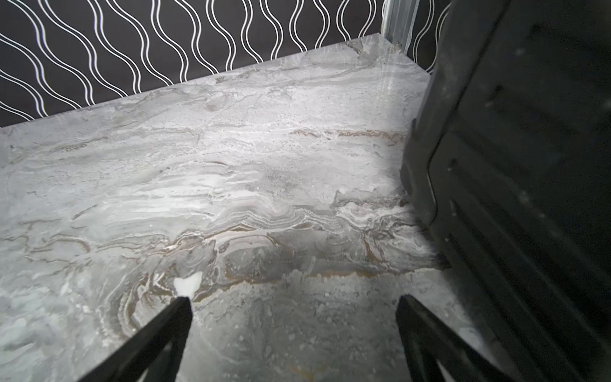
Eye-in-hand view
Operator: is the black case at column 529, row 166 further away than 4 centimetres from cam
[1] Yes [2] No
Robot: [1] Yes
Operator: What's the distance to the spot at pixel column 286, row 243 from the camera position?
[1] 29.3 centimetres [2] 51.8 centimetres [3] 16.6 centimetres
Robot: [3] 16.6 centimetres
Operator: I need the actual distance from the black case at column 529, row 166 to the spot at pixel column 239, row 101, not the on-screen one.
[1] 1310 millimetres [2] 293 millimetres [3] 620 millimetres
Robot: [2] 293 millimetres
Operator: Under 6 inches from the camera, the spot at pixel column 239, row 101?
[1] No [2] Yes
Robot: [1] No
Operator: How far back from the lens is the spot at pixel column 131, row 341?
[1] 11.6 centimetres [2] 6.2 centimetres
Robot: [2] 6.2 centimetres
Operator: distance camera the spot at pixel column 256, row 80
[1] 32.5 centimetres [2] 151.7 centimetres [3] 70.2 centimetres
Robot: [1] 32.5 centimetres
